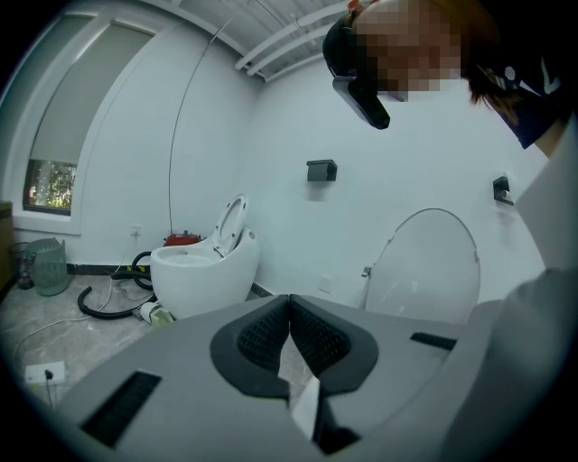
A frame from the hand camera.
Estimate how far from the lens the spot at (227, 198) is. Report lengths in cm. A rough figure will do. 152
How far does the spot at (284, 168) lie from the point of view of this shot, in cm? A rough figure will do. 114
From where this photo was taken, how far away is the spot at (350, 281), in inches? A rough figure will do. 31
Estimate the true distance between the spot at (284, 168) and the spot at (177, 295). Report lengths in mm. 1196
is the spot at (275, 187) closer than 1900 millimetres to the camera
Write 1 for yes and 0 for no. 1
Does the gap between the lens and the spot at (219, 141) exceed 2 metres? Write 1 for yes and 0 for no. 0
